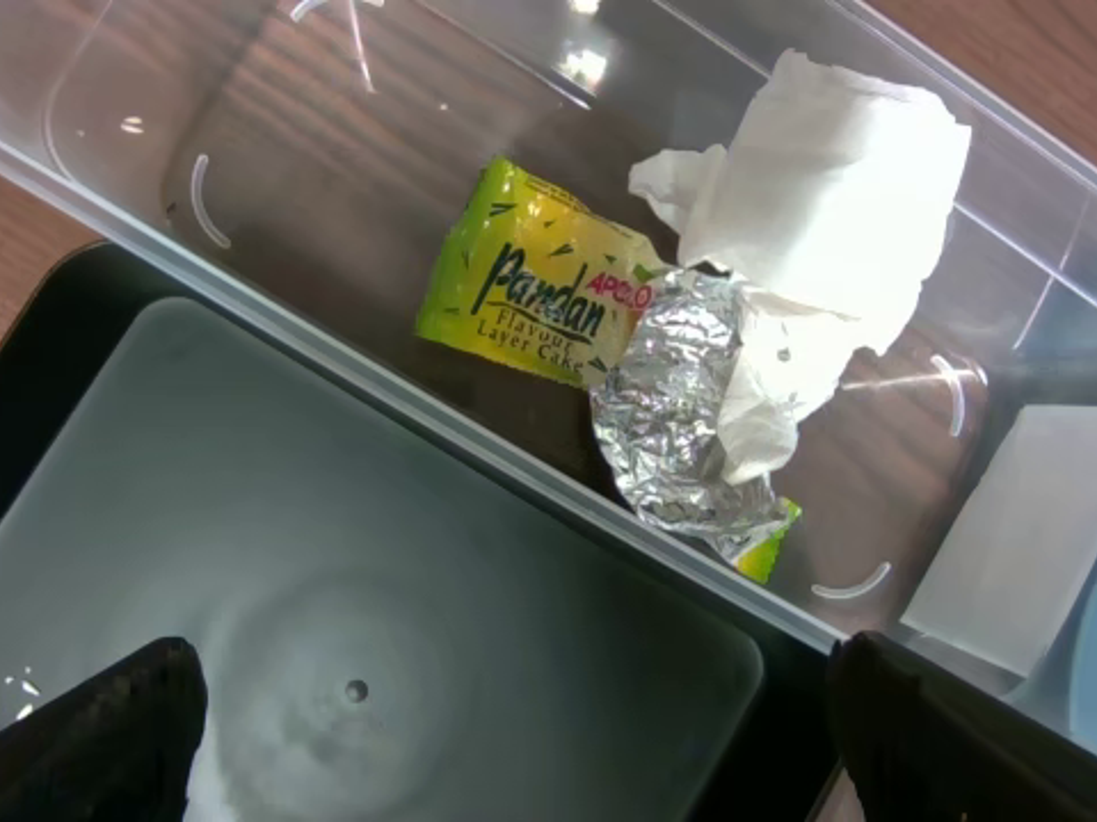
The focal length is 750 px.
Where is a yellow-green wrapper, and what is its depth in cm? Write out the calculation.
Pixel: (538, 300)
Opposite edges: (446, 239), (632, 332)
Size in pixels = √((632 - 446)² + (332 - 239)²) = 208 px
Actual size ≈ 6.6 cm
Distance from the camera = focal length × actual size / size in pixels = 750 × 6.6 / 208 = 23.8 cm
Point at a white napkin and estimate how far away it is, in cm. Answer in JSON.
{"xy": [812, 213], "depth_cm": 20.1}
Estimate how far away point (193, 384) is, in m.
0.236
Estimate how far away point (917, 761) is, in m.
0.078
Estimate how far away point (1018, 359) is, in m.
0.267
